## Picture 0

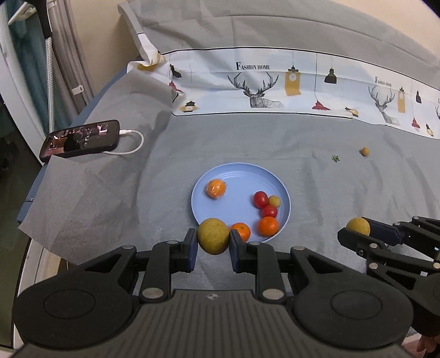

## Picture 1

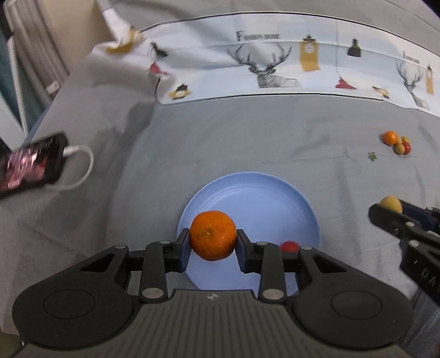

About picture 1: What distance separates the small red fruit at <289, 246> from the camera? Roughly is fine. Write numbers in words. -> two hundred fifty-four millimetres
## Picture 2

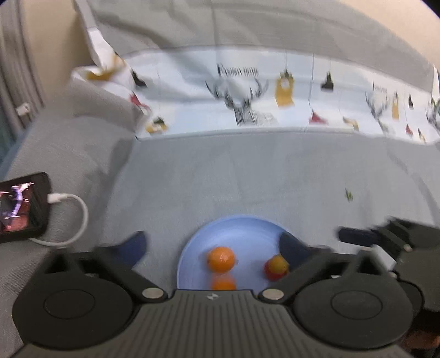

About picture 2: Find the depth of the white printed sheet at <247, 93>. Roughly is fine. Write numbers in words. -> five hundred sixty-seven millimetres
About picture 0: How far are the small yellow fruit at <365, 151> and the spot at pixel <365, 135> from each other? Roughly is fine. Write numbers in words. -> one hundred twenty-four millimetres
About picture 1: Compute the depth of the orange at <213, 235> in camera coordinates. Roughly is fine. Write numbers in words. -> one hundred twenty-eight millimetres
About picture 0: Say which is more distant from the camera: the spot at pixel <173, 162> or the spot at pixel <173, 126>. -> the spot at pixel <173, 126>
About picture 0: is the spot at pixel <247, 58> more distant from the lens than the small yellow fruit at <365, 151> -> yes
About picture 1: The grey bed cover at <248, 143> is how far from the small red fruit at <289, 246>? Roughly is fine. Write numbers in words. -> two hundred eighteen millimetres
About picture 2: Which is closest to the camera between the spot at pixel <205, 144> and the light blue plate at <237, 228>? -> the light blue plate at <237, 228>
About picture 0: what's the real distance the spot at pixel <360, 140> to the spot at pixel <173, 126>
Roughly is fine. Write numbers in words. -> six hundred twenty-seven millimetres
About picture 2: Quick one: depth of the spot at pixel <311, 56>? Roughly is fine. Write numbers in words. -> five hundred eleven millimetres
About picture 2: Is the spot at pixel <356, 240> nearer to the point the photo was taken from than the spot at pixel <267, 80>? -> yes
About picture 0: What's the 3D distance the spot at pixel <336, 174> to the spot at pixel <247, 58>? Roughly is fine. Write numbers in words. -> four hundred ninety-five millimetres
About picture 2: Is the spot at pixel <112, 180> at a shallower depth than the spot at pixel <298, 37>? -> yes
